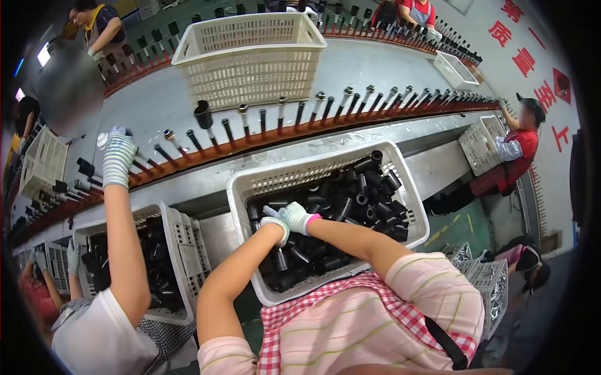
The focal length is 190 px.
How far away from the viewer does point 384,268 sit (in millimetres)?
316

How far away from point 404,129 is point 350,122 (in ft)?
0.944

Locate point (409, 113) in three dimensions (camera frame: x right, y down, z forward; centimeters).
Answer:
(55.8, -30.6, 75.4)

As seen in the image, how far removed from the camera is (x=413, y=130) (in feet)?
2.421

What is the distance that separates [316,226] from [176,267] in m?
0.379

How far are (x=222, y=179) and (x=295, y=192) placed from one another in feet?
0.850

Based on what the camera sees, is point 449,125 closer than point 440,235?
Yes

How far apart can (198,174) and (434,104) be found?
1.105 meters

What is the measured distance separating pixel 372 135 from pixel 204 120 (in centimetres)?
59.4

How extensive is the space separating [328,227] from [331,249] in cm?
10.5

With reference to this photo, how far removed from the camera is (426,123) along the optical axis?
0.762m

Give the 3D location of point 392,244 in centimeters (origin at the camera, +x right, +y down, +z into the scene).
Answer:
(19.9, 13.2, 32.9)

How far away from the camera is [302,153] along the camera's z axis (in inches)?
24.86

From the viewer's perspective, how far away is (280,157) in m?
0.622

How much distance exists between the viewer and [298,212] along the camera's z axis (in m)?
0.567

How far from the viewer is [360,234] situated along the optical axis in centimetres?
38.5

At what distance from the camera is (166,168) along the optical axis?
532 millimetres

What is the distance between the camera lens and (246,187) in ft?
1.857

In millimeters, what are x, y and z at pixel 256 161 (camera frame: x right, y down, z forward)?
(-115, -52, 605)
